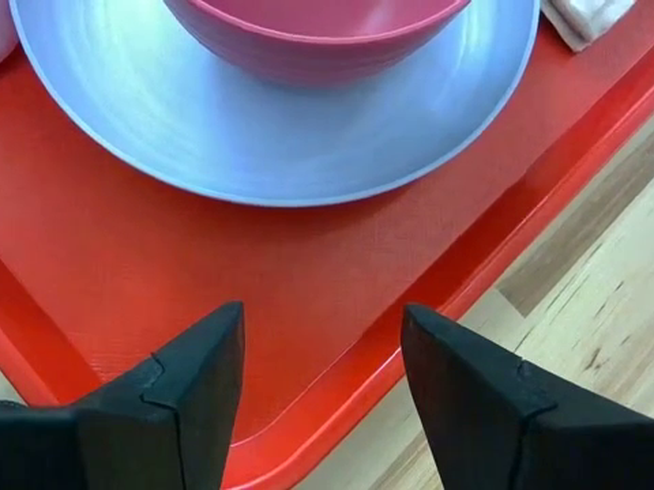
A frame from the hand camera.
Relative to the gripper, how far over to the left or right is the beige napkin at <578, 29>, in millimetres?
right by 147 mm

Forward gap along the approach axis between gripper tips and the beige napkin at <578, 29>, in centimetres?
approximately 16.9 cm

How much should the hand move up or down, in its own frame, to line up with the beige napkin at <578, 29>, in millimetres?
up by 87 mm

